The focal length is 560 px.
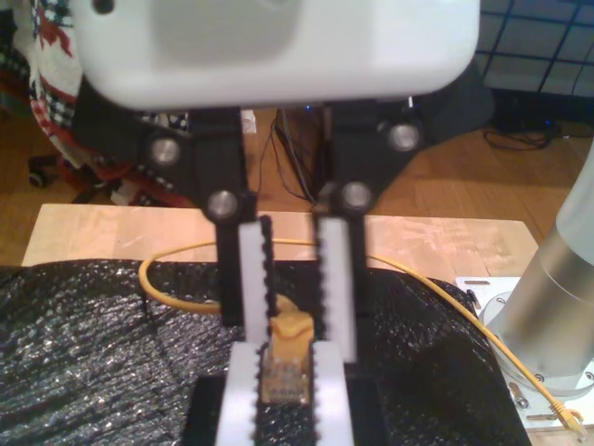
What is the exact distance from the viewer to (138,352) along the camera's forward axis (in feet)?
1.450

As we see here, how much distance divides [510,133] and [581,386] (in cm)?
217.3

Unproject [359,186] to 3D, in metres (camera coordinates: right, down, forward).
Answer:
(0.016, -0.011, 0.150)

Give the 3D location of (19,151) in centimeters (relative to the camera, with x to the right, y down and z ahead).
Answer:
(-93.3, -25.2, 191.1)

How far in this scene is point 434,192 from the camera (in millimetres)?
2122

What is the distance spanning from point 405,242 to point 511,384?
8.62 inches

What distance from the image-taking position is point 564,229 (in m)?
0.491

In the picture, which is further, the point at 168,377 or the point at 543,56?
the point at 543,56

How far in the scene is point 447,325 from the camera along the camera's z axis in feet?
1.670

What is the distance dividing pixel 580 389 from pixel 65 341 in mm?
471

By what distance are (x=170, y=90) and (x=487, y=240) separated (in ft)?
2.212

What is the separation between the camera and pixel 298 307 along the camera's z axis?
0.508 meters

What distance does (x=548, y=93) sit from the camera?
2.671m

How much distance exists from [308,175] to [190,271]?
4.772 ft

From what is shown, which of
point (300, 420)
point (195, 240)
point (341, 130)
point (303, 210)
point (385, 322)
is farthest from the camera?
point (303, 210)

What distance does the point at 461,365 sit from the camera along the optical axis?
47.8 cm

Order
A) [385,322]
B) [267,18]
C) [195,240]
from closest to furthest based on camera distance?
1. [267,18]
2. [385,322]
3. [195,240]

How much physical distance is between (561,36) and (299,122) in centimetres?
129.9

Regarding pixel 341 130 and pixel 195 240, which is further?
pixel 195 240

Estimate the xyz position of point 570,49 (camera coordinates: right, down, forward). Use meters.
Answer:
(1.197, -0.780, 2.511)

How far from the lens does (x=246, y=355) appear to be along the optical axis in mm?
127

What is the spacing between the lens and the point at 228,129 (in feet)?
0.465

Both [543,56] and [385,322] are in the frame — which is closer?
[385,322]
